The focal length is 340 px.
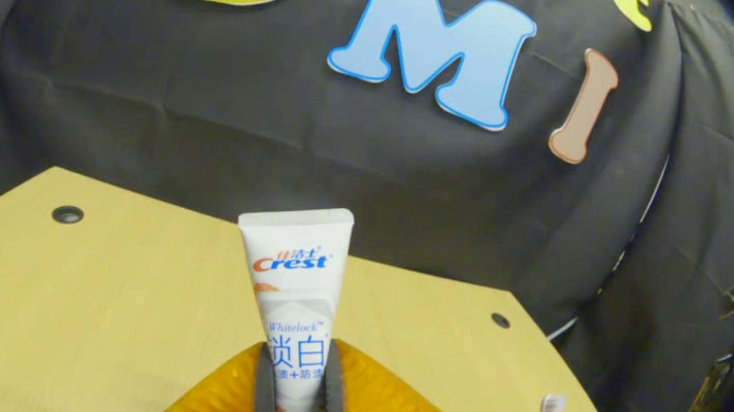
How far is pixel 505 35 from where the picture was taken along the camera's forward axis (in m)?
0.57

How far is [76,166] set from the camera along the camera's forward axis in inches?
19.56

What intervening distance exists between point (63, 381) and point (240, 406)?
0.935 feet

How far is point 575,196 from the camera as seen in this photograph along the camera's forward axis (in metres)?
0.70

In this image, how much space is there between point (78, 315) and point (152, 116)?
0.43m

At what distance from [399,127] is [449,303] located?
0.43 m

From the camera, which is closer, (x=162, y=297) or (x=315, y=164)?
(x=162, y=297)

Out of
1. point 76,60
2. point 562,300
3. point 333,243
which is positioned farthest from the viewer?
point 562,300

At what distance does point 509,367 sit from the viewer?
53.4 cm

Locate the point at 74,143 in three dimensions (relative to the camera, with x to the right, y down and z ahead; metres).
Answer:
(-0.596, -0.157, 0.475)

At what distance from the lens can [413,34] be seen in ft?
1.76

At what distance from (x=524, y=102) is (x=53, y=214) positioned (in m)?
0.96

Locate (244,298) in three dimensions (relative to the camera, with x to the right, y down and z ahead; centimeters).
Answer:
(-17.3, 15.3, 43.7)

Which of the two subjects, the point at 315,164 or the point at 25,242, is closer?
the point at 25,242

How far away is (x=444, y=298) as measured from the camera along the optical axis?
0.70 meters

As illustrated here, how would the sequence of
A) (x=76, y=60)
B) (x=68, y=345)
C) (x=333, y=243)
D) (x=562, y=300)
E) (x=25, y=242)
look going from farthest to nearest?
(x=562, y=300), (x=76, y=60), (x=25, y=242), (x=68, y=345), (x=333, y=243)

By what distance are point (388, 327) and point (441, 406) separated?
0.18 m

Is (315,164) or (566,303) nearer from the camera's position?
(315,164)

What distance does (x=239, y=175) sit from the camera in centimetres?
59.6

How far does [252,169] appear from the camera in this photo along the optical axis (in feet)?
1.95

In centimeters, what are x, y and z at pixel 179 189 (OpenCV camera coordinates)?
(-36.8, -4.0, 57.8)

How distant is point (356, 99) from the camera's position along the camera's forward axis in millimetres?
574

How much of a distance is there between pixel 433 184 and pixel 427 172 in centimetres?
3.5
